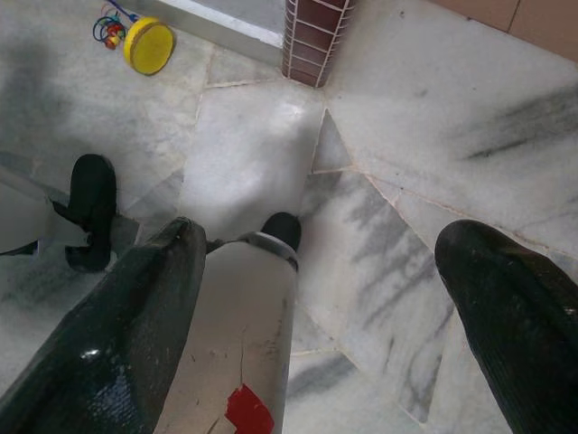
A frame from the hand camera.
From the viewpoint of this photo, pixel (231, 360) is 12.3 centimetres away.
Of pixel (474, 268) and pixel (33, 73), the one sitting further away is pixel (33, 73).
In this photo, of pixel (249, 69) and pixel (145, 259), the more distant one is pixel (249, 69).
The distance between the lens and pixel (467, 25) is 61.3 centimetres.
The estimated depth of pixel (101, 90) from the camera is 61.3 centimetres.
distance from pixel (33, 73) to pixel (474, 268) is roughly 74.0 centimetres
The distance from pixel (145, 259) to pixel (101, 90) is 64.8 centimetres.
The real-world distance between pixel (467, 25) and pixel (249, 69) is approximately 37.3 centimetres.
